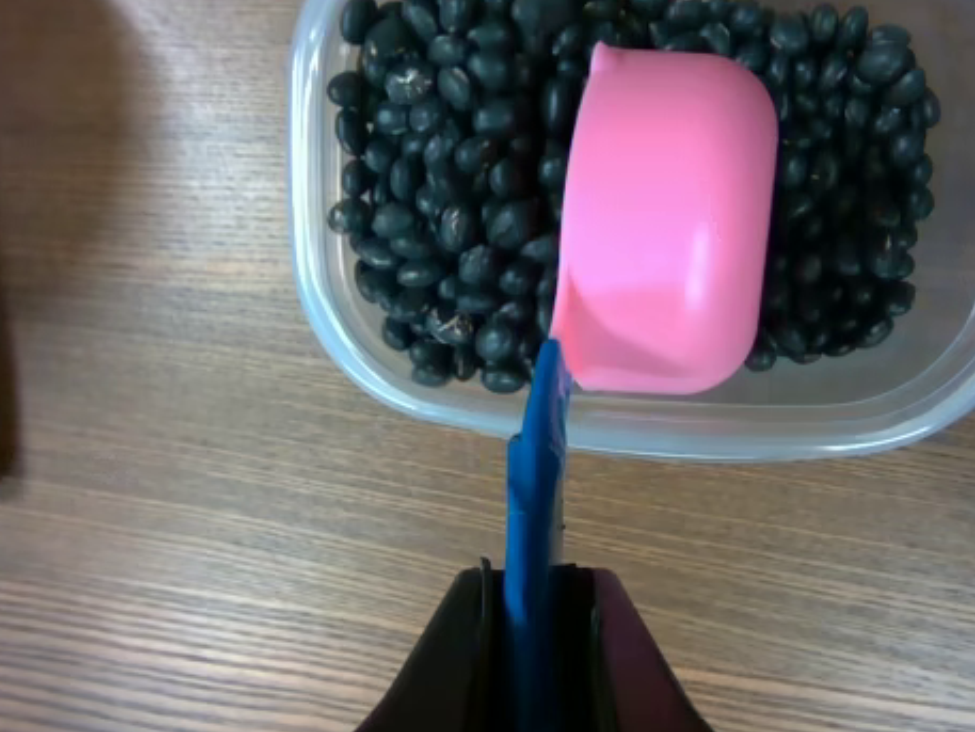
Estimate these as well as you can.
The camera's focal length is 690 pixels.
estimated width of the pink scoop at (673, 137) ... 4 centimeters
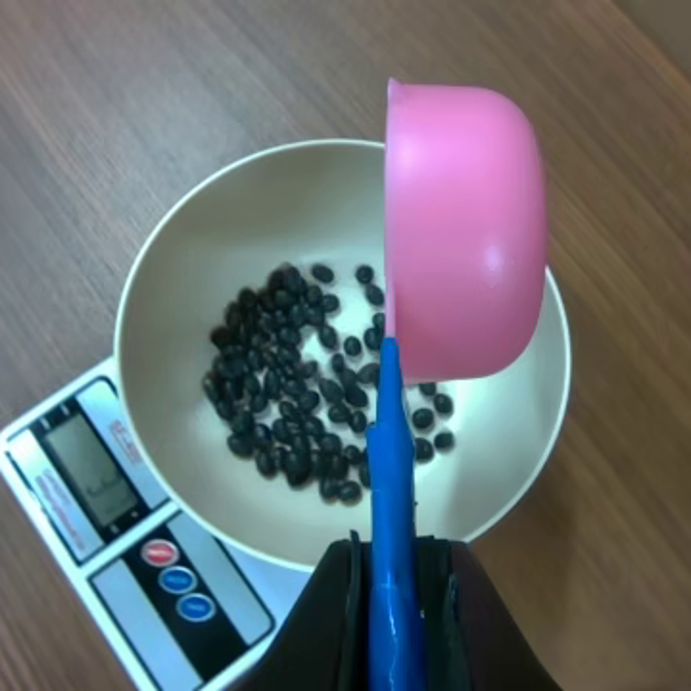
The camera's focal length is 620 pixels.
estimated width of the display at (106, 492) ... 2 centimeters
